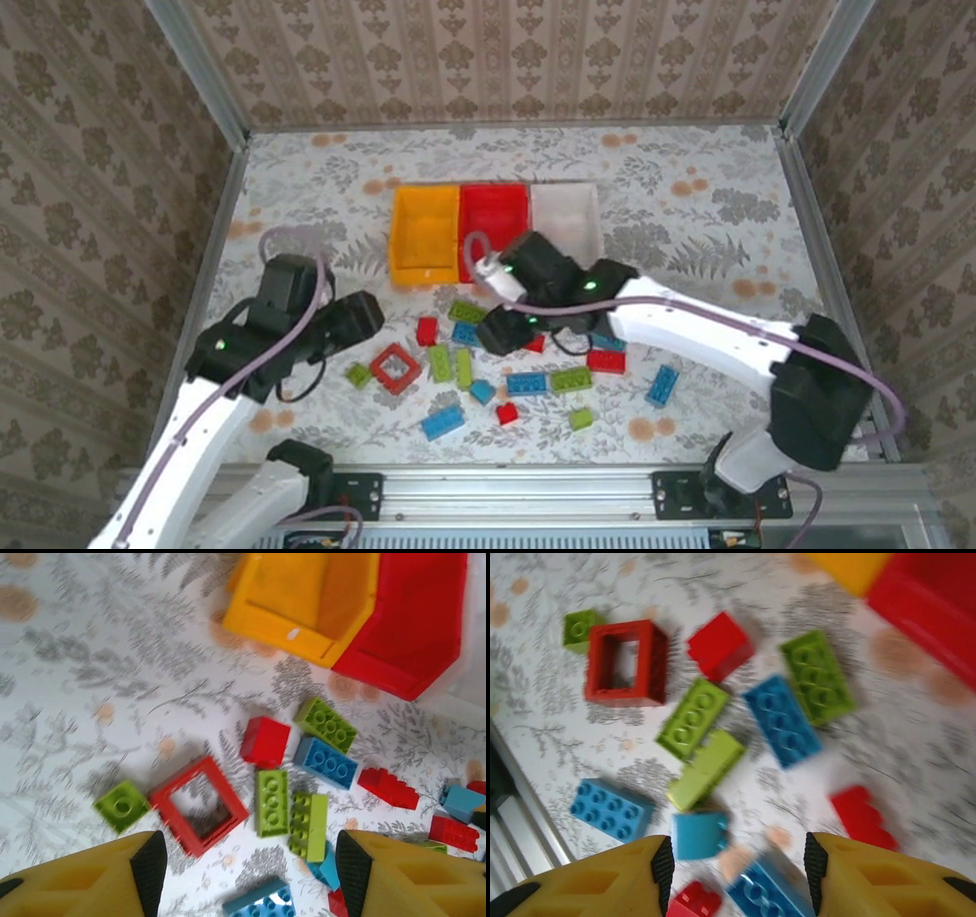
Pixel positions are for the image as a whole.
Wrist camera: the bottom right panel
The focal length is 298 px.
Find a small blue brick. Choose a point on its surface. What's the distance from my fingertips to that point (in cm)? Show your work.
Where the fingertips would meet: pixel (739, 847), depth ≈ 9.3 cm
Small blue brick: pixel (699, 833), depth ≈ 20.8 cm
Ahead = object depth - fingertip depth = 20.8 - 9.3 = 11.5 cm
Right of the fingertips ≈ -2.6 cm
Down from the fingertips ≈ 3.4 cm
Total distance = √(ahead² + right² + down²) = √(11.5² + (-2.6)² + 3.4²) = 12.3 cm
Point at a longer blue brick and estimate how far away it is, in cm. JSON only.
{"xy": [771, 890], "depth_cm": 19.6}
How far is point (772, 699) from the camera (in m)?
0.212
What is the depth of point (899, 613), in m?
0.184
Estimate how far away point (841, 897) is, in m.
0.065
